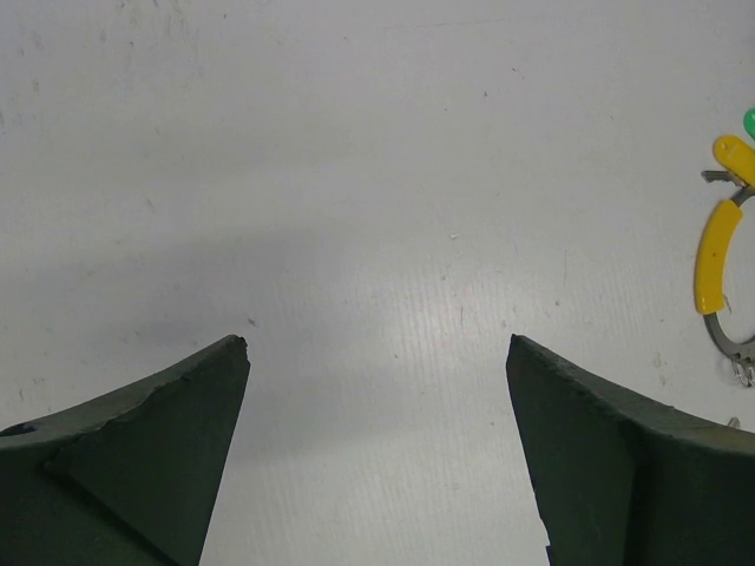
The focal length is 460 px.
would 300mm of forward travel leave the gripper short of the yellow-tagged key at [733, 152]
(Y/N)
N
does the gripper need to shift right to line up with the yellow-tagged key at [733, 152]
(Y/N)
Y
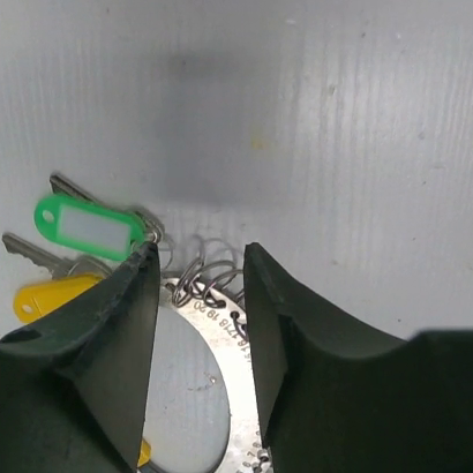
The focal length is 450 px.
would 15mm of forward travel leave the gripper short of the green-tagged key at [87, 227]
(Y/N)
Y
does the gripper need to shift right to line up with the green-tagged key at [87, 227]
(Y/N)
N
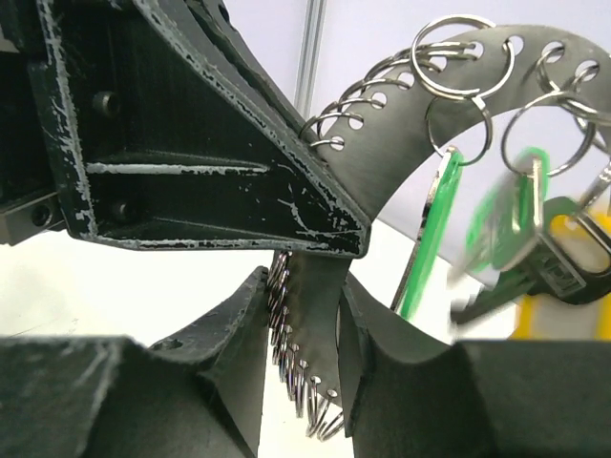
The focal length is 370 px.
does the gripper need to shift right to line up with the green tag at [437, 217]
(Y/N)
Y
